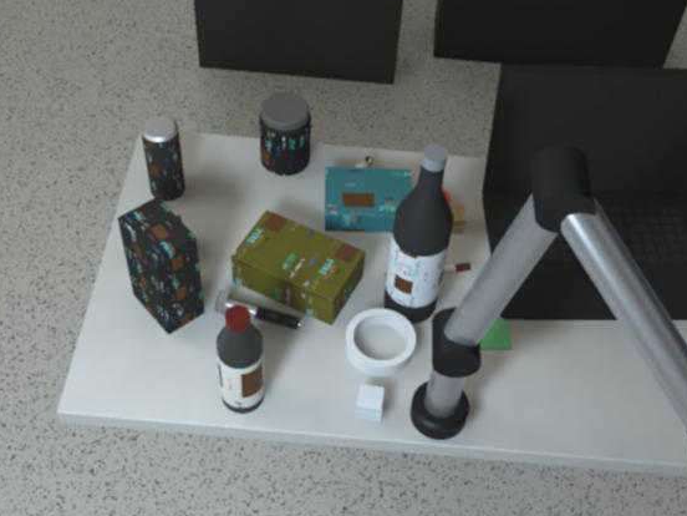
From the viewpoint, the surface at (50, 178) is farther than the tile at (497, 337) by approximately 1.14 m.
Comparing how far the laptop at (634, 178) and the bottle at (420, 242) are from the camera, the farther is the laptop.
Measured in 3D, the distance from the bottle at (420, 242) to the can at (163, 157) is 0.42 m.
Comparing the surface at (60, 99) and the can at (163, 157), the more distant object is the surface at (60, 99).
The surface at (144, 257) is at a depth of 1.22 m.
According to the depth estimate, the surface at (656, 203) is 1.51 m from the camera.
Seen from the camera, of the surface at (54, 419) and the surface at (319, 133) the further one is the surface at (319, 133).
